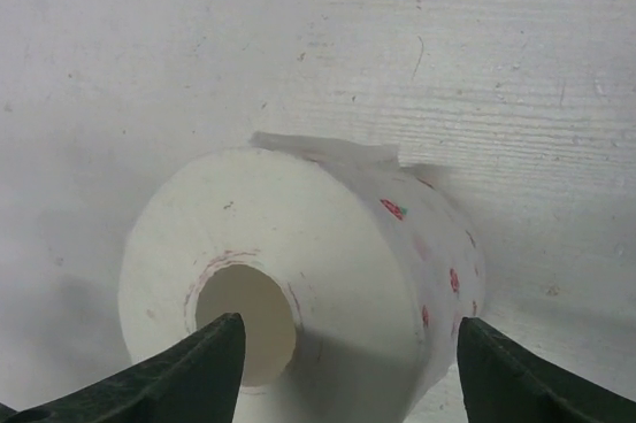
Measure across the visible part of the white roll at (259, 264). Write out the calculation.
Physical size ≈ 10.3 cm
Endpoints: (172, 177), (407, 412)
Apparent size = √((407 − 172)² + (412 − 177)²) = 332 px
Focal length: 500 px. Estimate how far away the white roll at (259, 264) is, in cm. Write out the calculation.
Depth = focal length × physical size ÷ apparent size = 500 × 10.3 ÷ 332 = 15.5 cm
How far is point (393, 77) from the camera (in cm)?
24.3
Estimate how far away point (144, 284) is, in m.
0.171
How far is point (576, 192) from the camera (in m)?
0.216
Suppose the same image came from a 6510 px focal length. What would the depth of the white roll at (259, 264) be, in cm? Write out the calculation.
Depth = focal length × physical size ÷ apparent size = 6510 × 10.3 ÷ 332 = 202.0 cm
